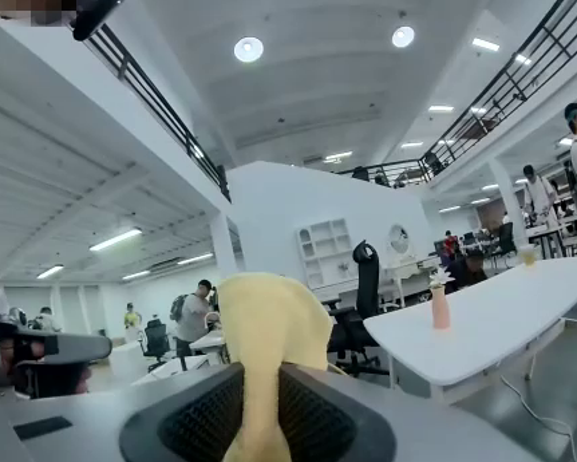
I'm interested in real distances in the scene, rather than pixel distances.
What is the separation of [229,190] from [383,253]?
3.368 meters

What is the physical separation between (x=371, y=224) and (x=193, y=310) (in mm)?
3566

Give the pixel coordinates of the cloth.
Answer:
[261, 410]

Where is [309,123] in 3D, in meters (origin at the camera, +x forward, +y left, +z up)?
(6.667, -0.774, 3.667)

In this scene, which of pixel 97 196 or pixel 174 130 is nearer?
pixel 97 196

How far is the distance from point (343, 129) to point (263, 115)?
3000 mm

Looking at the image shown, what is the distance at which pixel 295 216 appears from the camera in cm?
398.2

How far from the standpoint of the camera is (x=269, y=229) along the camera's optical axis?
3916mm

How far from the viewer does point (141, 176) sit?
1746 mm

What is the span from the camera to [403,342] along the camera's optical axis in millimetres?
540

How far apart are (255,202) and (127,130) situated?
2.879 meters

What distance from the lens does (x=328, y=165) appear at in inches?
322.84

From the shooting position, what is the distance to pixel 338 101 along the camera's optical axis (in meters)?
5.941

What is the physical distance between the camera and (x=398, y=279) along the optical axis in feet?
11.422

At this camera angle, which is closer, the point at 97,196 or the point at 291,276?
the point at 97,196

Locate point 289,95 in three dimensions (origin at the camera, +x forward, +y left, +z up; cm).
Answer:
(539.5, -11.0, 389.5)

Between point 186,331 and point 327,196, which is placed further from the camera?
point 327,196

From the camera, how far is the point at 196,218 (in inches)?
139.03
